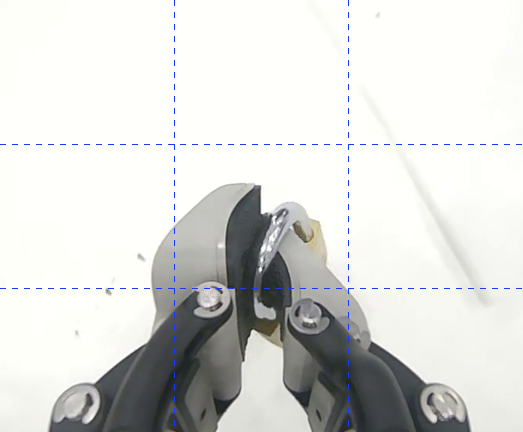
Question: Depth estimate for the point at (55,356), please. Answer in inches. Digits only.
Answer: 7.3

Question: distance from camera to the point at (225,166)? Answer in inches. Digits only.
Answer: 7.8

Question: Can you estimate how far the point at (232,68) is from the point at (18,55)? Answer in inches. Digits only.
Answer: 5.1

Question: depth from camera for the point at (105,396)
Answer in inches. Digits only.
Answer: 2.8

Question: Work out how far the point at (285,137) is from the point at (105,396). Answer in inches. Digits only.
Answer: 6.0

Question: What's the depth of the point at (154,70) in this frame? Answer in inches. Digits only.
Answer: 8.3

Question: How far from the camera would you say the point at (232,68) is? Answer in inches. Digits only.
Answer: 8.2

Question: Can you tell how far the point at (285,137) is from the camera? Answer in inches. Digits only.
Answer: 7.8

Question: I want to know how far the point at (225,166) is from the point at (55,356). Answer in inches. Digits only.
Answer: 5.1

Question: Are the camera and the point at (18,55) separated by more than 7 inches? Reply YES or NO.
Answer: YES

